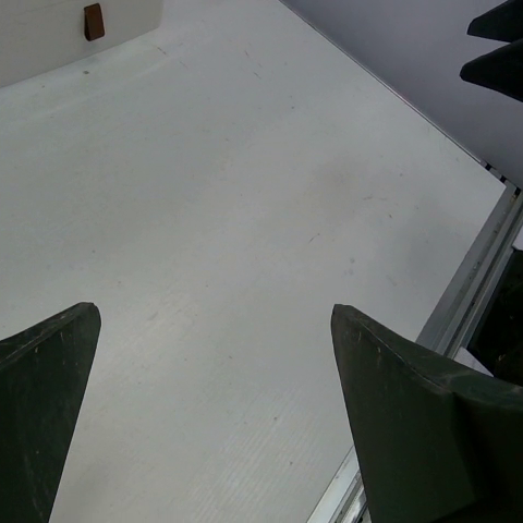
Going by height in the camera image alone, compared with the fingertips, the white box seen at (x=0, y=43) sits higher.
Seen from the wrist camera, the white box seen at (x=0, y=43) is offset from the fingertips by 22 cm left.
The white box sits 41 cm from the camera.
